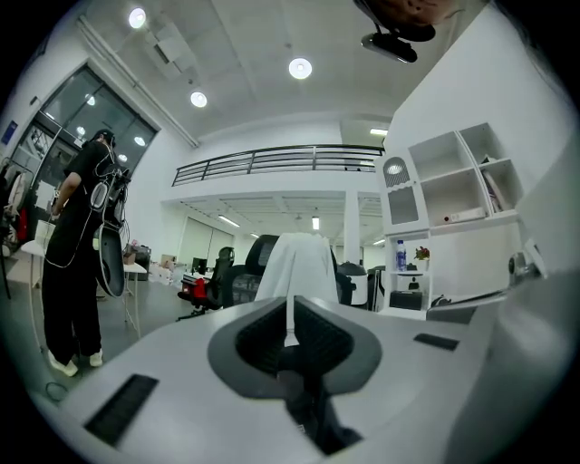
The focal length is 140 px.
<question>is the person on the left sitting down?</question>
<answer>No, they're standing.</answer>
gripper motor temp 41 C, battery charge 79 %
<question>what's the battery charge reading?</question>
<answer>79 %</answer>
<question>Distance of pixel column 181, row 262 from the lens, in feet?</question>
<answer>13.0</answer>
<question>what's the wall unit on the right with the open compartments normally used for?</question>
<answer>It's used for storing and displaying things like books and small items.</answer>
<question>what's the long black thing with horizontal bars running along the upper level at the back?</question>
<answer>It's a railing.</answer>
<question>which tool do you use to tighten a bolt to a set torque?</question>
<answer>a torque wrench</answer>
